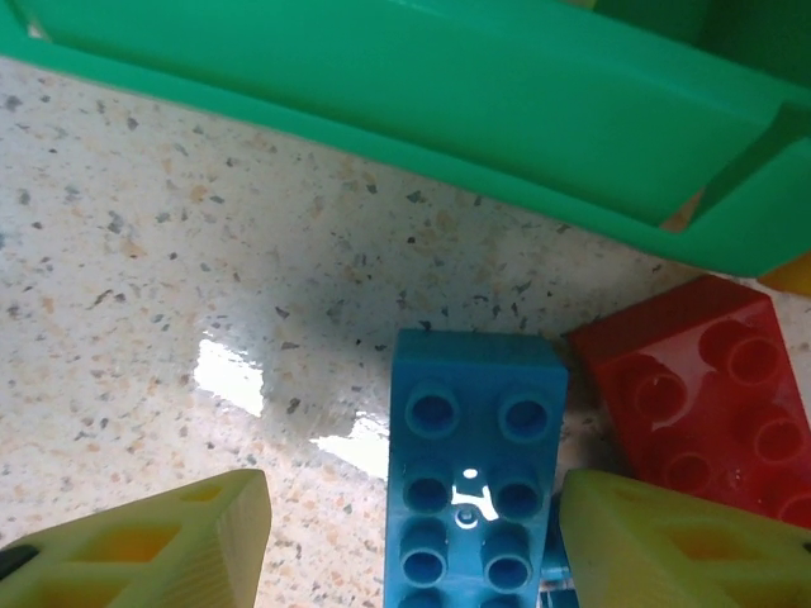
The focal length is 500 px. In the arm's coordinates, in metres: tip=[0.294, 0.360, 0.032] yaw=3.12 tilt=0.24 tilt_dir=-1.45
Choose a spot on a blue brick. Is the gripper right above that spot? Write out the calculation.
Blue brick: pixel (475, 455)
Spot straight below the gripper: (414, 493)
Offset right in the picture ≈ 0.012 m
Offset up in the picture ≈ 0.008 m
Picture right, in the arm's axes = (cos(yaw), sin(yaw)) = (cos(3.12), sin(3.12)) = (-1.000, 0.022)
Picture up, in the arm's axes = (-sin(yaw), cos(yaw)) = (-0.022, -1.000)
Move = offset right × picture right + offset up × picture up = 0.012 × (-1.000, 0.022) + 0.008 × (-0.022, -1.000) = (-0.012, -0.008) m
New position = tip + move = (0.294, 0.360) + (-0.012, -0.008) = (0.282, 0.352) m
Length of the move = √((-0.012)² + (-0.008)²) = 0.014 m
Lined up (within 0.02 m)? 0.014 < 0.02, so yes
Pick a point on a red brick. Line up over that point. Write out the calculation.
Red brick: pixel (703, 405)
Spot straight below the gripper: (414, 493)
Offset right in the picture ≈ 0.052 m
Offset up in the picture ≈ 0.018 m
Picture right, in the arm's axes = (cos(yaw), sin(yaw)) = (cos(3.12), sin(3.12)) = (-1.000, 0.022)
Picture up, in the arm's axes = (-sin(yaw), cos(yaw)) = (-0.022, -1.000)
Move = offset right × picture right + offset up × picture up = 0.052 × (-1.000, 0.022) + 0.018 × (-0.022, -1.000) = (-0.052, -0.017) m
New position = tip + move = (0.294, 0.360) + (-0.052, -0.017) = (0.242, 0.343) m
Length of the move = √((-0.052)² + (-0.017)²) = 0.055 m
Lined up before the move (within 0.02 m)? 0.055 ≥ 0.02, so no
